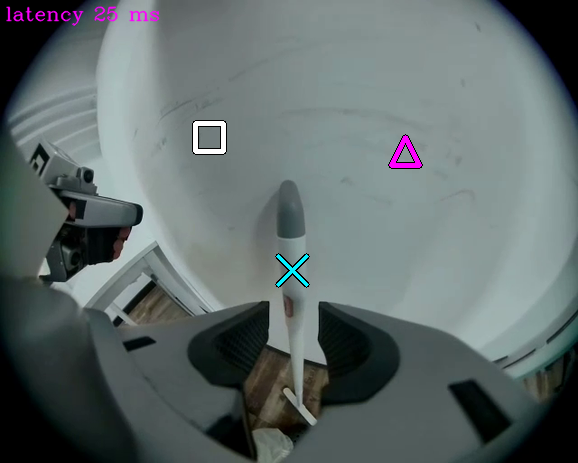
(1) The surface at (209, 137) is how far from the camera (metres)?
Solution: 0.108 meters
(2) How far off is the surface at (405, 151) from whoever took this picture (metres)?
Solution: 0.063 meters
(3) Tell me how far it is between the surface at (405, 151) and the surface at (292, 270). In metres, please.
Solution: 0.114 meters
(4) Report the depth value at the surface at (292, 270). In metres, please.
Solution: 0.103 meters
